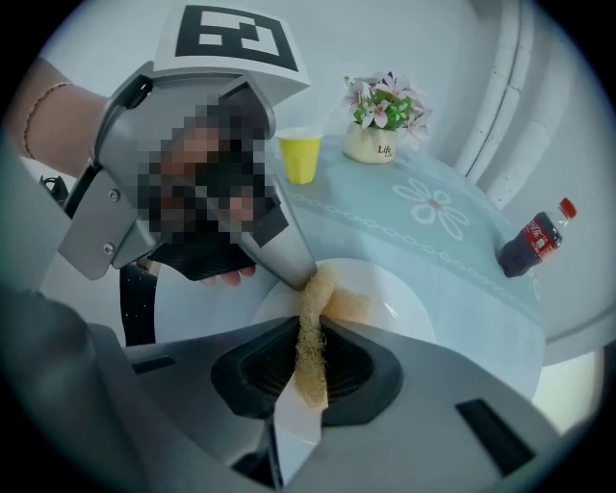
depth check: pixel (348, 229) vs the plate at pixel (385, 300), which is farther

Pixel (348, 229)

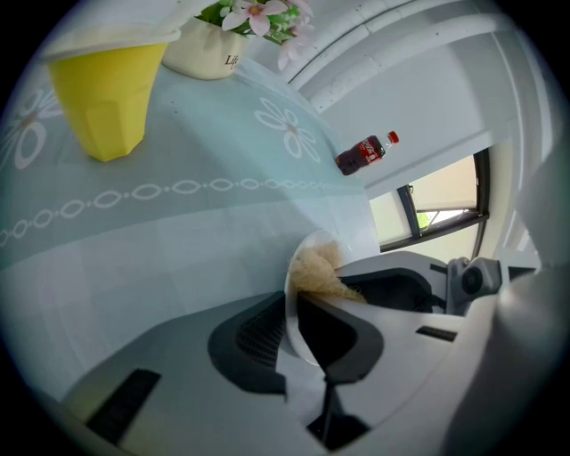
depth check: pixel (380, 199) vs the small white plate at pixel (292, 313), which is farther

Pixel (380, 199)

